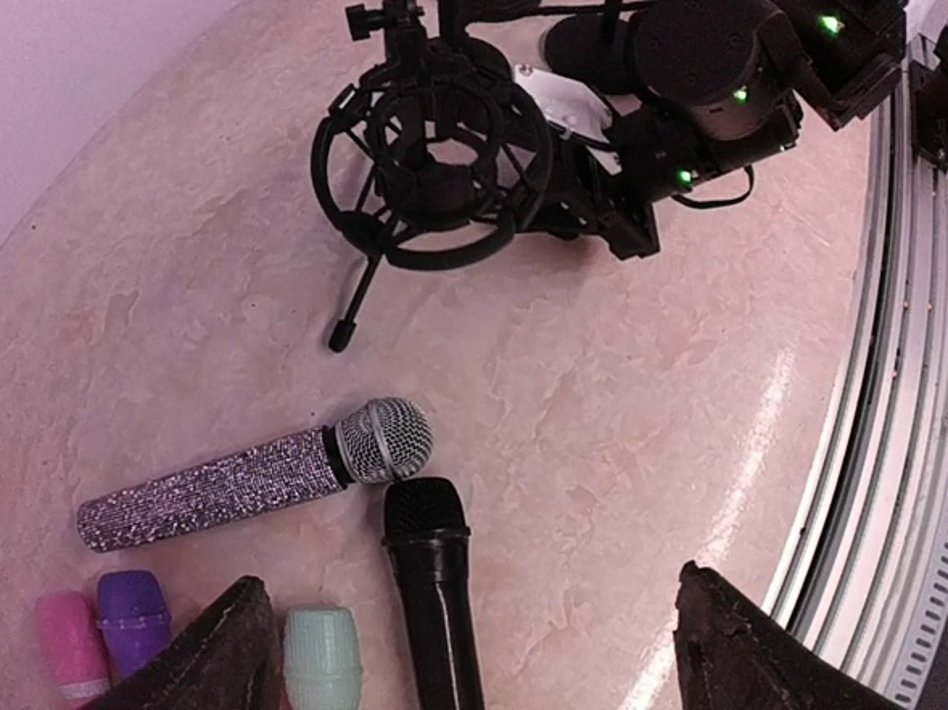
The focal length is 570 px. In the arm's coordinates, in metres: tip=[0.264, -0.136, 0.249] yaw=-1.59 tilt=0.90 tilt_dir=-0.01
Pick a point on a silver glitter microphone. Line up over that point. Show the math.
Silver glitter microphone: pixel (377, 445)
Spot straight below the gripper: (485, 586)
Gap right in the image ≈ -0.057 m
Gap up in the image ≈ 0.078 m
Image right, in the arm's axes = (cos(yaw), sin(yaw)) = (cos(-1.59), sin(-1.59)) = (-0.019, -1.000)
Image up, in the arm's axes = (-sin(yaw), cos(yaw)) = (1.000, -0.019)
Move = gap right · image right + gap up · image up = -0.057 · (-0.019, -1.000) + 0.078 · (1.000, -0.019) = (0.079, 0.056) m
Goal = tip + move = (0.264, -0.136) + (0.079, 0.056) = (0.343, -0.080) m
Distance to move = √(0.079² + 0.056²) = 0.097 m
Lined up before moving (within 0.02 m)? 0.097 ≥ 0.02, so no
